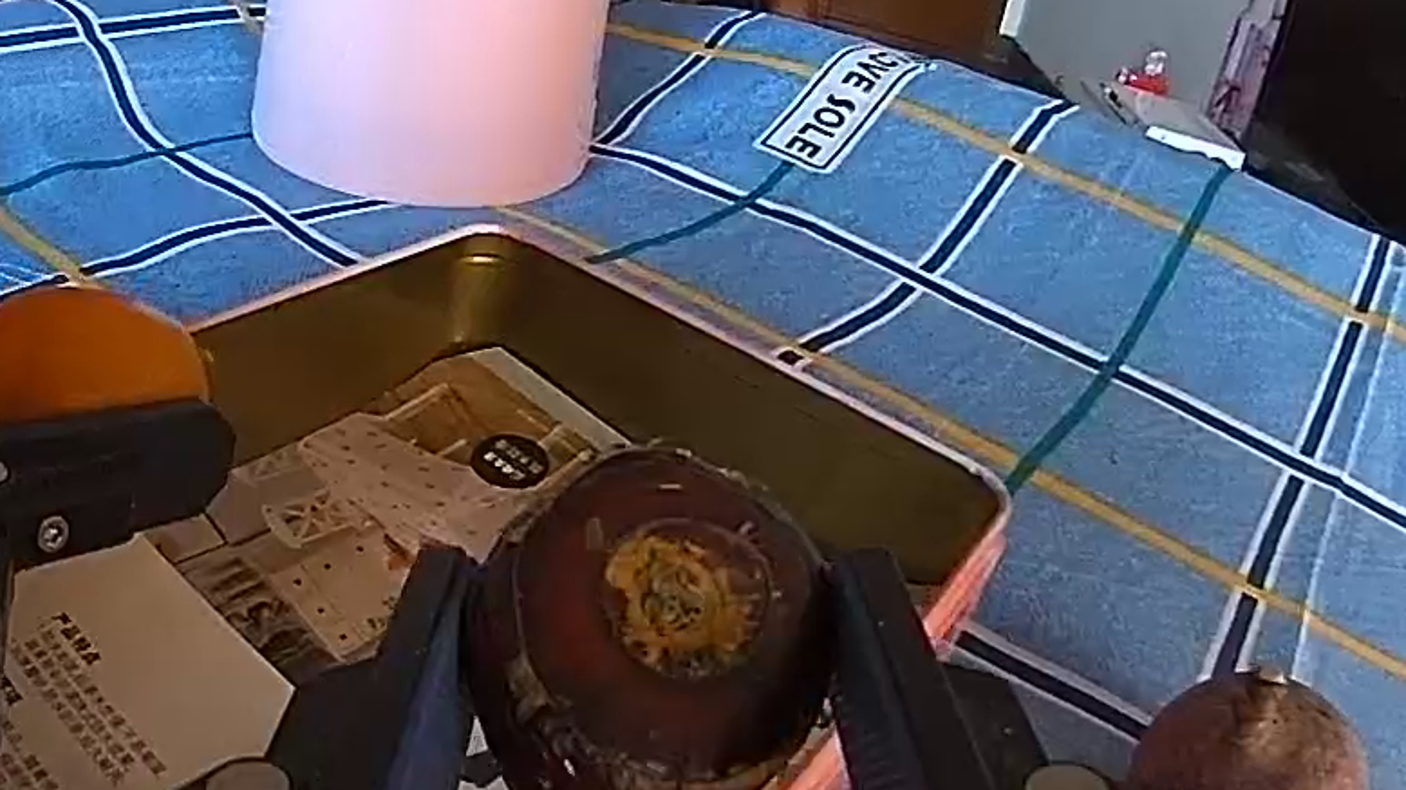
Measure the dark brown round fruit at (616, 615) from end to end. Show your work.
Actual size ≈ 3.5 cm
Endpoints: (529, 515), (764, 783)
Size in pixels = sqrt((764 - 529)^2 + (783 - 515)^2) = 356 px
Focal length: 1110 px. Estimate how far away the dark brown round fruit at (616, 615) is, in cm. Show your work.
Depth = focal length * actual size / size in pixels = 1110 * 3.5 / 356 = 10.9 cm
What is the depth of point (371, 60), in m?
0.38
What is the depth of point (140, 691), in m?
0.18
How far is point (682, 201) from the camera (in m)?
0.44
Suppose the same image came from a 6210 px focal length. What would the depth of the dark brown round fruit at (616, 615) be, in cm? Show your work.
Depth = focal length * actual size / size in pixels = 6210 * 3.5 / 356 = 61.1 cm
